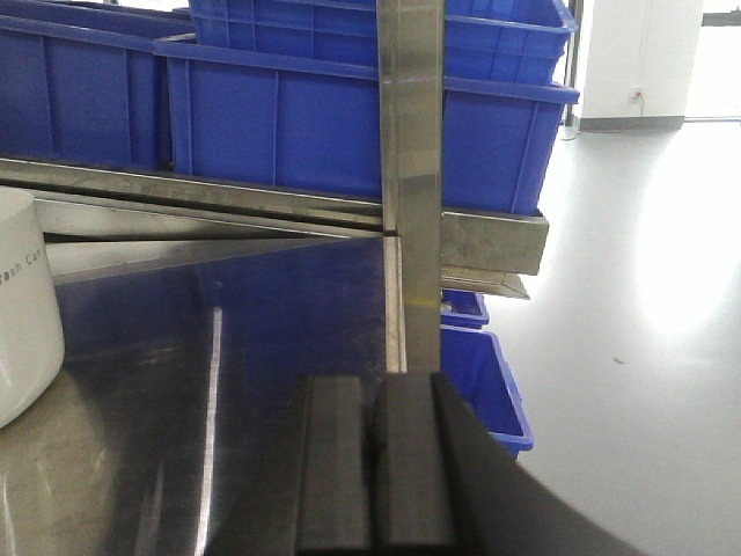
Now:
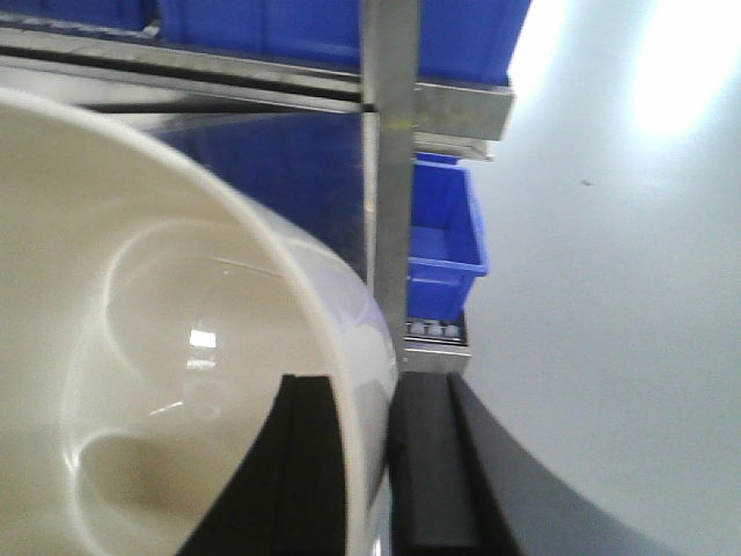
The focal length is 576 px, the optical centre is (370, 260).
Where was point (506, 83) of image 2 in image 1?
[538, 214]
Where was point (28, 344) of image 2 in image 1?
out of view
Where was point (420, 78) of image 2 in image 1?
[445, 207]
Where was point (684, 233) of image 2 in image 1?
[739, 413]
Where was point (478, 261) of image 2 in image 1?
[520, 431]
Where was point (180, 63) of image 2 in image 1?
[190, 193]
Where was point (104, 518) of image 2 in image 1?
out of view
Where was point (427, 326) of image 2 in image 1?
hidden
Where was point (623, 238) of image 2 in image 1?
[671, 419]
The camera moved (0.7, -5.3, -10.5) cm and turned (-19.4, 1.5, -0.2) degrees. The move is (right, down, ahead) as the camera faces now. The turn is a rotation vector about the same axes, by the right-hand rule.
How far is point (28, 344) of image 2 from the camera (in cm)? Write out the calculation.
Same point in image 1: out of view, so can't triangulate
Depth by eye ≈ 15.0 cm
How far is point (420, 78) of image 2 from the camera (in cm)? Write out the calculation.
Same point in image 1: (445, 207)
Lens distortion: small
With the camera's turn undone = (445, 207) rotated by (19.4, -1.5, 0.2) degrees = (437, -4)
Shift in y = -4 - 78 = -82 px
Pixels from centre = -4 - 260 = -264 px
Depth = (focal length · move down - pixels from centre · move ahead) / shift = (576 · (-5.3) - (-264) · (-10.5)) / (-82) = (-3052.8 - 2772) / (-82) = -5824.8 / (-82) = 71.0 cm
